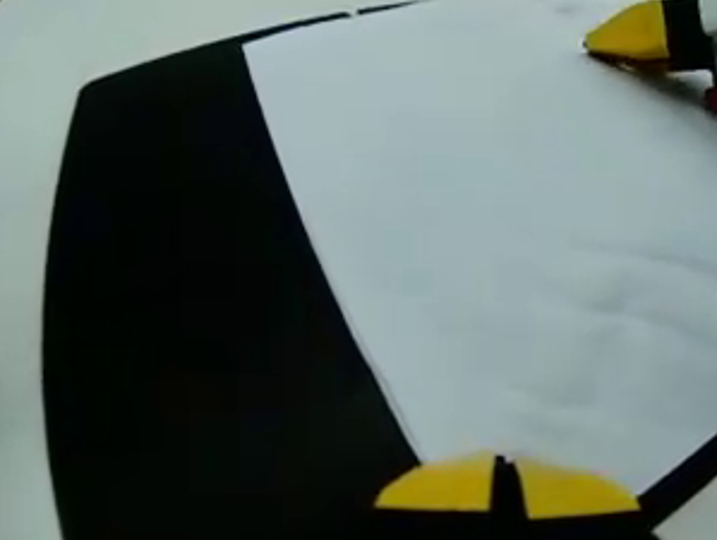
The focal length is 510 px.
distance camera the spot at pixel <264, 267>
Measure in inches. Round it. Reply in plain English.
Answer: From the lens, the spot at pixel <264, 267> is about 7 inches away.
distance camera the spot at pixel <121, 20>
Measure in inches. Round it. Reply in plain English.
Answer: From the lens, the spot at pixel <121, 20> is about 14 inches away.
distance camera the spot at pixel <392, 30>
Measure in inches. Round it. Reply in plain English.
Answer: From the lens, the spot at pixel <392, 30> is about 11 inches away.
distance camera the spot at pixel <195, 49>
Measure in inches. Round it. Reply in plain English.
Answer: From the lens, the spot at pixel <195, 49> is about 11 inches away.
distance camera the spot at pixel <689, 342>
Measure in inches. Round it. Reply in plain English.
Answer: From the lens, the spot at pixel <689, 342> is about 5 inches away.
